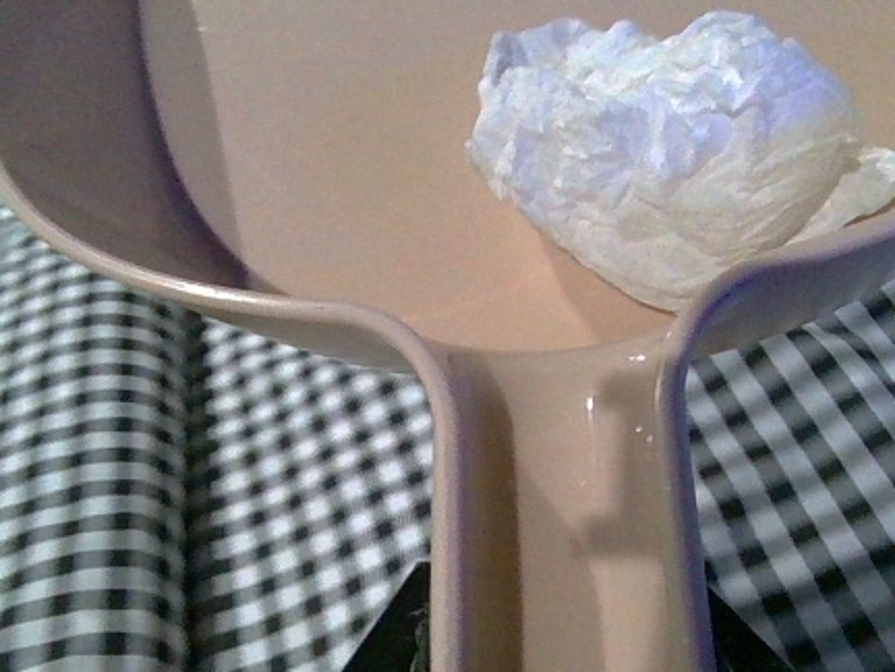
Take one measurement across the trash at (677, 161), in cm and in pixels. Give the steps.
Actual size: about 5.2 cm
Opposite edges: (589, 269), (778, 38)
Apparent size = sqrt((778 - 589)^2 + (269 - 38)^2) = 298 px
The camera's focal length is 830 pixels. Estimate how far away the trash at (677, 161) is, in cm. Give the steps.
Distance = focal length * actual size / apparent size = 830 * 5.2 / 298 = 14.5 cm
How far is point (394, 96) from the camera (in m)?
0.20
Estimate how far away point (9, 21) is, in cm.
17.6
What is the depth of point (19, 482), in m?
0.38
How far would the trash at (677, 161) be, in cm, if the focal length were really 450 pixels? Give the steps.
Distance = focal length * actual size / apparent size = 450 * 5.2 / 298 = 7.9 cm
